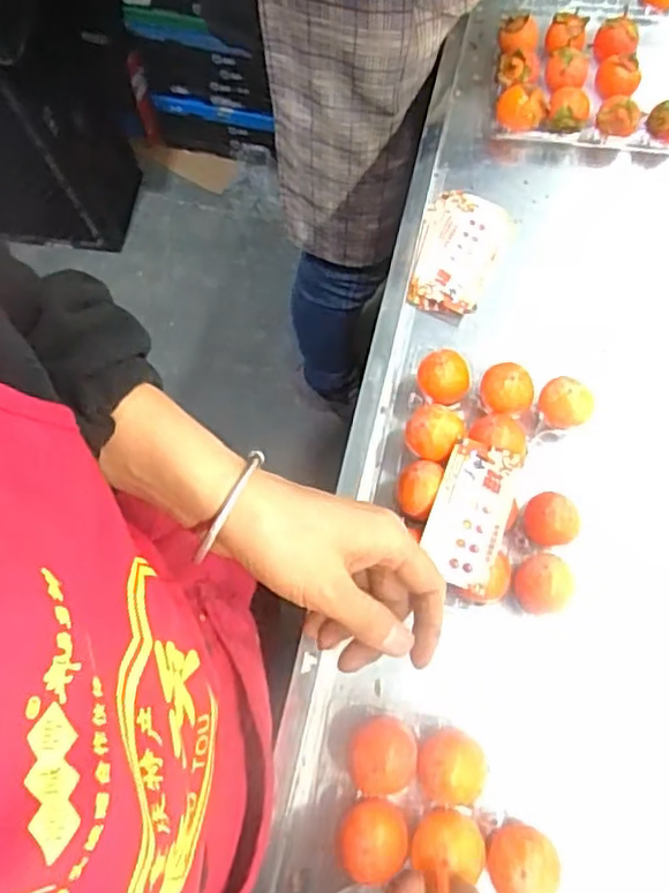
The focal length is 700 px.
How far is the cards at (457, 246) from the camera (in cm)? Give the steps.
Edges: (474, 195), (436, 314)
True size ≈ 11.0 cm
Apparent size = √((474 - 436)² + (314 - 195)²) = 125 px
Distance = focal length · true size / apparent size = 700 · 11.0 / 125 = 61.6 cm
